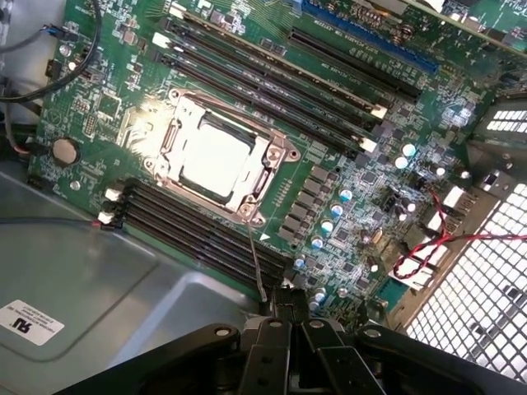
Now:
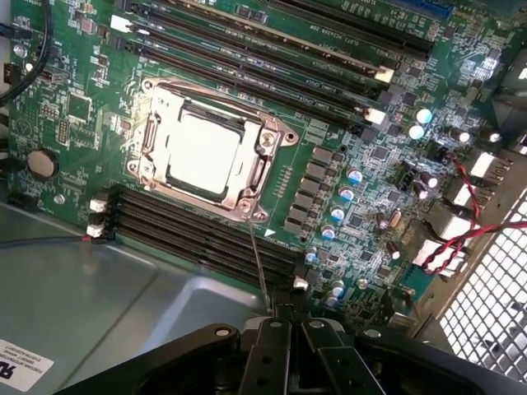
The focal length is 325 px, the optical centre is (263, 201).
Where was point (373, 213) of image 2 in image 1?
[358, 229]
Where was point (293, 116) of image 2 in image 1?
[298, 136]
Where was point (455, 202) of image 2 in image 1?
[429, 226]
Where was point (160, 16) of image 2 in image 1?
[194, 38]
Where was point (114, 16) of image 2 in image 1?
[156, 33]
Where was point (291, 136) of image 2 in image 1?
[294, 153]
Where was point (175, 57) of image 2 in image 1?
[202, 73]
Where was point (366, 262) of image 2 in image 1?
[348, 273]
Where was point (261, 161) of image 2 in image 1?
[265, 172]
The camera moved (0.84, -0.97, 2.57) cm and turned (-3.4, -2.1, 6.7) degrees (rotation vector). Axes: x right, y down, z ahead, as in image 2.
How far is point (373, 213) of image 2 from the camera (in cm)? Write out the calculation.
Same point in image 1: (358, 229)
Lens distortion: small
With the camera's turn undone = (358, 229) rotated by (3.4, 2.1, -6.7) degrees = (372, 198)
Disparity in y = 198 - 213 = -15 px
Pixels from centre = 198 - 201 = -3 px
Depth = (focal length · move down - pixels from centre · move ahead) / disparity = (325 · (-0.97) - (-3) · 2.57) / (-15) = (-315.25 - (-7.71)) / (-15) = -307.54 / (-15) = 20.5 cm
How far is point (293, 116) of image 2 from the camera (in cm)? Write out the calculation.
Same point in image 1: (298, 136)
Lens distortion: small
With the camera's turn undone = (298, 136) rotated by (3.4, 2.1, -6.7) degrees = (302, 111)
Disparity in x = 302 - 293 = 9 px, too small to triangulate
Estimated depth ≈ 19.5 cm
